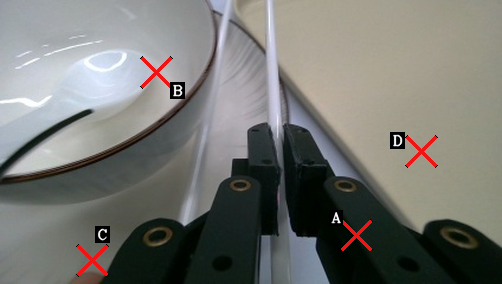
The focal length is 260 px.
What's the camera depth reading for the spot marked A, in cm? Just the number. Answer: 5.5
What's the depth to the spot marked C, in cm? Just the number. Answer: 11.9
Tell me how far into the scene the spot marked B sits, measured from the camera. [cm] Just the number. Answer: 17.1
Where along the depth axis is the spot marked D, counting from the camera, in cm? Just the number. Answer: 17.4
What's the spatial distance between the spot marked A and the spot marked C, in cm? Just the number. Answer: 12.1
